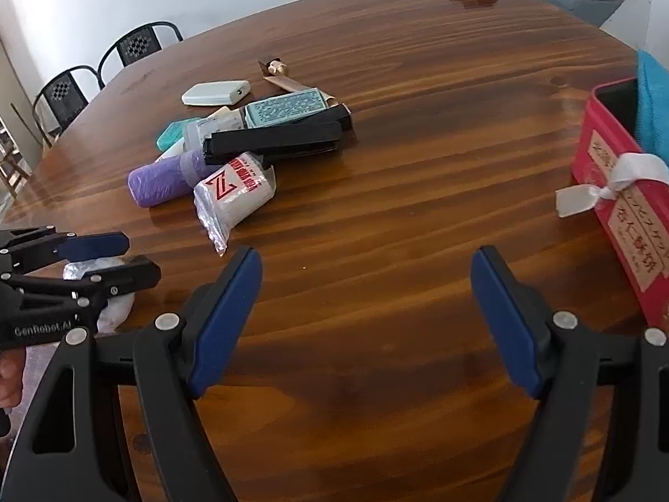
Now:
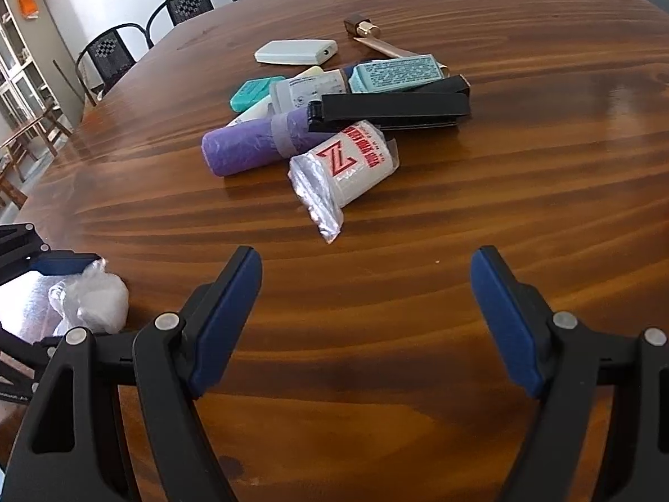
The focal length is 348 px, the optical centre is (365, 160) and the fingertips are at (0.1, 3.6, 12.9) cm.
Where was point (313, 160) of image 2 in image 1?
[204, 188]
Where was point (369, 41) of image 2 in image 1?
[276, 79]
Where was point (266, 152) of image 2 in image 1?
[178, 185]
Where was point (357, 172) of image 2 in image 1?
[238, 196]
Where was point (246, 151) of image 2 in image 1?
[162, 185]
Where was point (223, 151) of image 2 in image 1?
[144, 186]
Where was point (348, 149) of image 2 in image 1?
[229, 178]
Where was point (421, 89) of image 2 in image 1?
[305, 120]
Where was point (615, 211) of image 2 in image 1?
[480, 213]
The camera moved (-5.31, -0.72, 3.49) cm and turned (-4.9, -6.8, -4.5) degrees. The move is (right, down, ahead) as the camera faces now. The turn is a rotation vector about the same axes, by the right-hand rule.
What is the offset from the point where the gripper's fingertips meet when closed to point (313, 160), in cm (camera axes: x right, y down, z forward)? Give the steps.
Match in image 1: (204, 188)
Lens distortion: too large to triangulate
Depth ~ 18.8 cm
Right of the camera = (x - centre x) * depth / focal length = (313 - 365) * 18.8 / 348 = -2.8 cm
Down from the camera = (y - centre y) * depth / focal length = (160 - 160) * 18.8 / 348 = 0.0 cm
From the fingertips = (right, down, depth) - fingertips = (-2.8, 0.0, 18.8) - (0.1, 3.6, 12.9) = (-2.9, -3.6, 5.9) cm
If I closed now, would that point be between the fingertips? no
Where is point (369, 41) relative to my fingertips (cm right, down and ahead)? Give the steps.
Match in image 1: (276, 79)
Lens distortion: too large to triangulate
Depth ~ 34.2 cm
Right of the camera ~ 0.5 cm
Down from the camera ~ -12.2 cm
From the fingertips = (right, down, depth) - fingertips = (0.5, -12.2, 34.2) - (0.1, 3.6, 12.9) = (0.4, -15.8, 21.3) cm
If I closed now, would that point be between the fingertips? no
